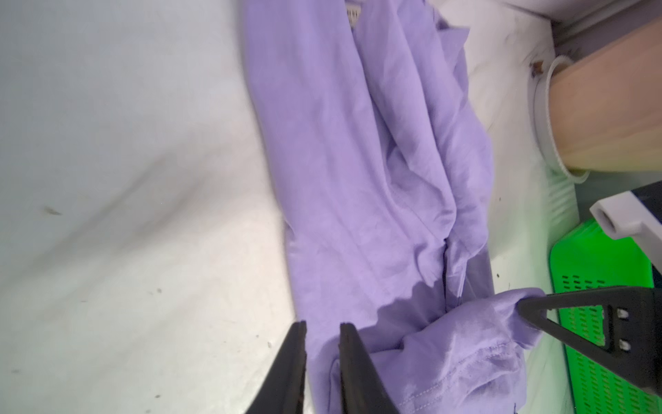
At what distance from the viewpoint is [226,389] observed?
14.5cm

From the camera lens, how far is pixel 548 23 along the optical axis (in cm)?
40.5

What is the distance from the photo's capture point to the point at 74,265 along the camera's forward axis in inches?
4.63

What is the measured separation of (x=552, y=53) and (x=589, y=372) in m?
0.473

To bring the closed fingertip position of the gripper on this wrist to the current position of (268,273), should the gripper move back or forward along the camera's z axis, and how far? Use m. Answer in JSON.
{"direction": "forward", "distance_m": 0.066}

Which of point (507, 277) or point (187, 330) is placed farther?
point (507, 277)

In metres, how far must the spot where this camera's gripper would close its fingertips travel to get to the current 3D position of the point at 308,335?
0.086

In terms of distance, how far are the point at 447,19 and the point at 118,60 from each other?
1.041 ft

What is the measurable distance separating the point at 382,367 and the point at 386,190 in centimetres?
12.2

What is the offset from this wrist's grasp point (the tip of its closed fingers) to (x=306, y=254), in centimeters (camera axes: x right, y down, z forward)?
(-1.5, -1.6, 7.4)

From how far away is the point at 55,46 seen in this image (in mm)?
119

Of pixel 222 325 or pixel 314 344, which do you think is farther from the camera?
pixel 314 344

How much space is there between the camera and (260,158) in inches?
6.36

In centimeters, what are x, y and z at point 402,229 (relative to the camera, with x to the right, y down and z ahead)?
(6.6, 2.1, 20.0)

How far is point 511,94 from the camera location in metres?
0.330

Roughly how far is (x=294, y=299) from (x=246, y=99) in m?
0.135

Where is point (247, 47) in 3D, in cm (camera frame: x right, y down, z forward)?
(-5.4, -10.0, 15.9)

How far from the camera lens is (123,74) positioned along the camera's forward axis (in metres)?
0.131

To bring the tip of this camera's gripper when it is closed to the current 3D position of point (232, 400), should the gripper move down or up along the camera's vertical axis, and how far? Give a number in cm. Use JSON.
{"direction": "down", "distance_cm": 6.6}

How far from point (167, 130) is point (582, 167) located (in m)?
0.542

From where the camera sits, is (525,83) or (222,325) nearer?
(222,325)

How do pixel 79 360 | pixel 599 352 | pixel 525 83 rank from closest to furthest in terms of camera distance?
pixel 79 360
pixel 599 352
pixel 525 83

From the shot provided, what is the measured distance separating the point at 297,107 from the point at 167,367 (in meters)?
0.171

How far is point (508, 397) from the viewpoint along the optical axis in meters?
0.207

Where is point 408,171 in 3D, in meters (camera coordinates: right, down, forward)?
(0.066, -0.024, 0.186)

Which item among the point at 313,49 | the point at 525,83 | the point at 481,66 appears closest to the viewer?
the point at 313,49

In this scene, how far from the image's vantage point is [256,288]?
15.7cm
